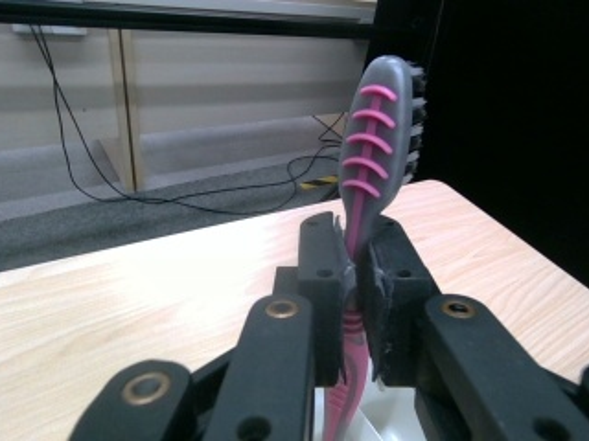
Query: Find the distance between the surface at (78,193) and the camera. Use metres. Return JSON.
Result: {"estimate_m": 1.51}
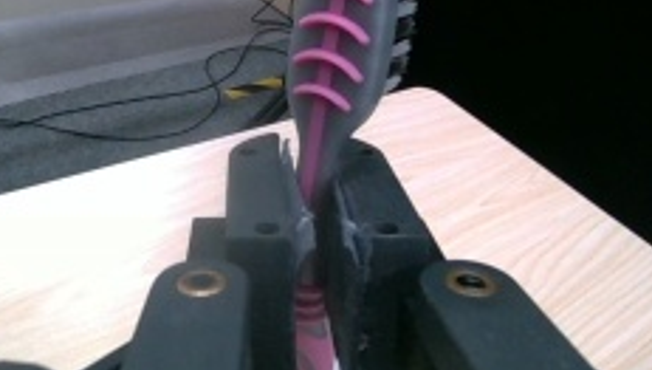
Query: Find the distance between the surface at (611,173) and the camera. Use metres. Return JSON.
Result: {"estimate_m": 1.18}
